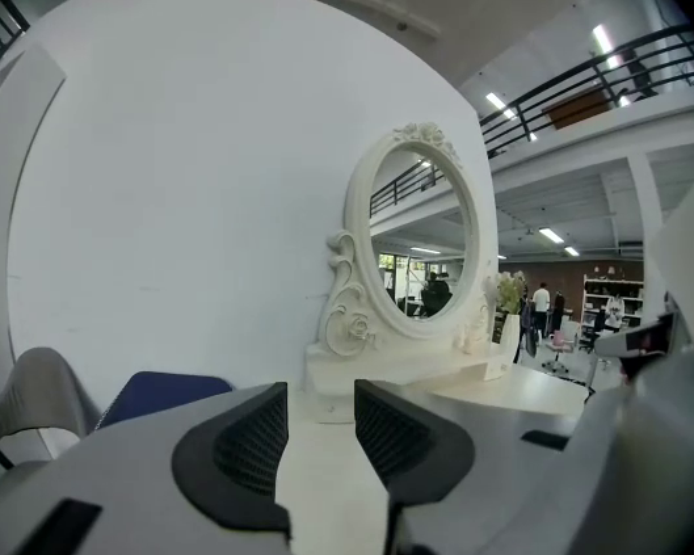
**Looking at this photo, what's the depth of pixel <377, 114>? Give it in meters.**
About 0.556 m.

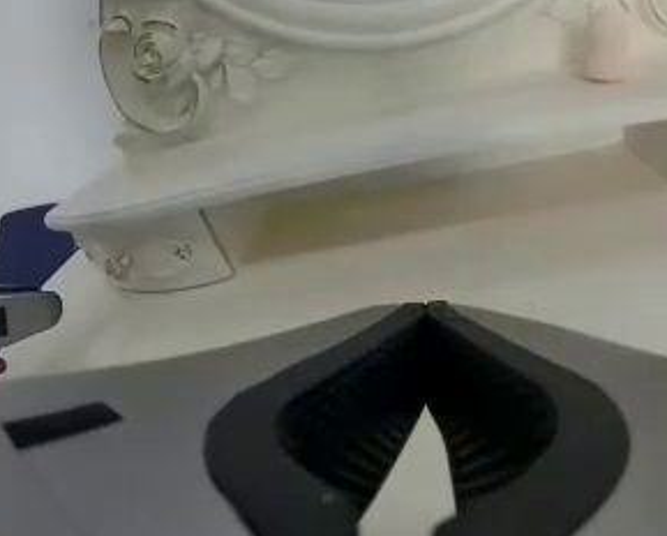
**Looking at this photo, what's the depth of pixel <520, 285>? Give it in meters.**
About 0.203 m.

